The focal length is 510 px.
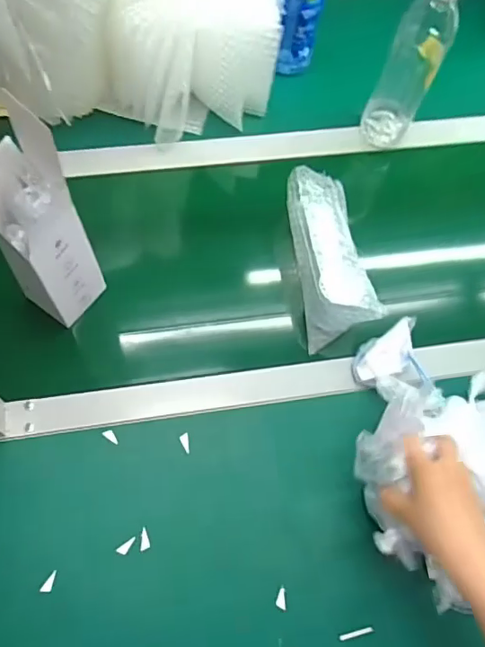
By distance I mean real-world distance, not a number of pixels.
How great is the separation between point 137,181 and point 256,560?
2.069ft

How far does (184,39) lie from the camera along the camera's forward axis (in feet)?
2.153

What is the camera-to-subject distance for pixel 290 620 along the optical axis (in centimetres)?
50.3

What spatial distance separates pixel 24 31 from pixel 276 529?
0.630 m

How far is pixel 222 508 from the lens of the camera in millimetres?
556

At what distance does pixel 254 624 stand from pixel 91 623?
0.550 ft

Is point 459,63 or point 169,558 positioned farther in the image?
point 459,63

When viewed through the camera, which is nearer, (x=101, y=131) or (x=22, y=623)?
(x=22, y=623)

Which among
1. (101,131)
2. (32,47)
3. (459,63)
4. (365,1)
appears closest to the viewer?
(32,47)

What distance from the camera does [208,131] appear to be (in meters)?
0.747

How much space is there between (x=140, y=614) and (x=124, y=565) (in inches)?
2.02

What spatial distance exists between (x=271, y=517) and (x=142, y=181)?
23.58 inches

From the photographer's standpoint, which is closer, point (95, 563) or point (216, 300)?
point (95, 563)

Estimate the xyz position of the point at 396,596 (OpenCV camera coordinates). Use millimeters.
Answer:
(151, 268, 491)

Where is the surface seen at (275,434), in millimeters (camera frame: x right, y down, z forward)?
(37, 126, 570)

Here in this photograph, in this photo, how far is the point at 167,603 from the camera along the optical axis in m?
0.519

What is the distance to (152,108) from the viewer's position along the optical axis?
68.1 centimetres

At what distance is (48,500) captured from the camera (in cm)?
51.9

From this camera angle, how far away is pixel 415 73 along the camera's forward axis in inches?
26.11

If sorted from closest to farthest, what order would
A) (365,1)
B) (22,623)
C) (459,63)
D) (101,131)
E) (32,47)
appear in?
(22,623) → (32,47) → (101,131) → (459,63) → (365,1)

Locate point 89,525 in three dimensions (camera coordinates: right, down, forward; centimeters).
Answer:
(-16.4, 21.6, 52.7)

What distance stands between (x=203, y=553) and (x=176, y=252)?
2.036 feet

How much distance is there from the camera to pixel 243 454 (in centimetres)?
56.9
